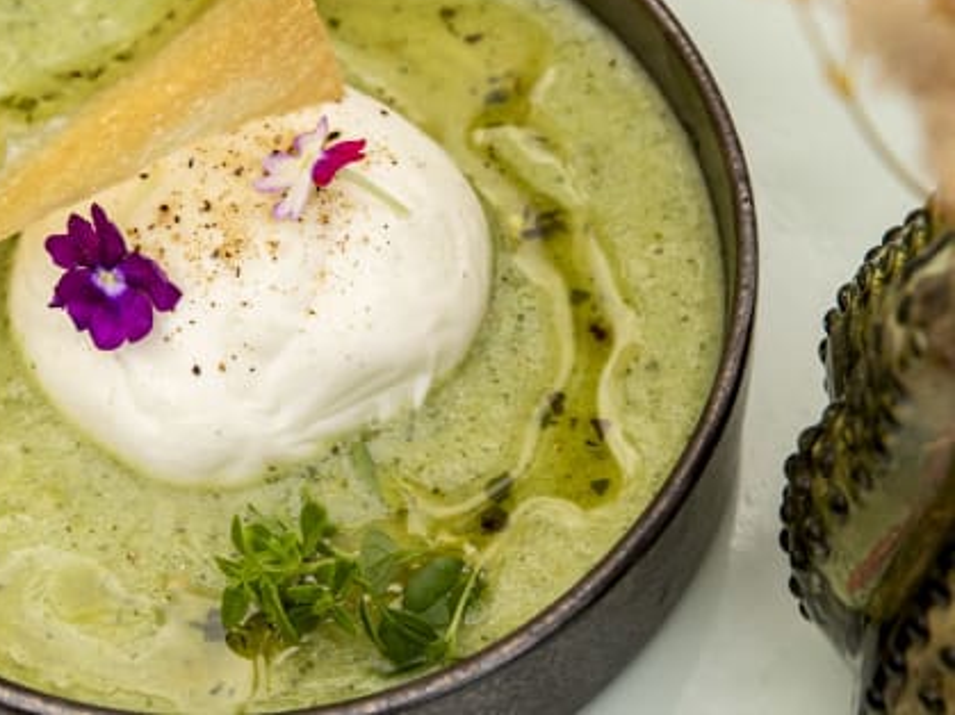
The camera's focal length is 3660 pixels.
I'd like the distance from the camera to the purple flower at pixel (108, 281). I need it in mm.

Roughly 575 mm

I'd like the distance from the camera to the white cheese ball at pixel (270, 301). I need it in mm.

Roughly 579 mm

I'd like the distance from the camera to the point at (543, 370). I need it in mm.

Roughly 588 mm

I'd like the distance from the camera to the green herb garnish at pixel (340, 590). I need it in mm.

Roughly 559 mm

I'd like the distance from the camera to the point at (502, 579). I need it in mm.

Roughly 567 mm

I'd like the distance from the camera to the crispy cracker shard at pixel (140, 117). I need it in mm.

Roughly 596 mm

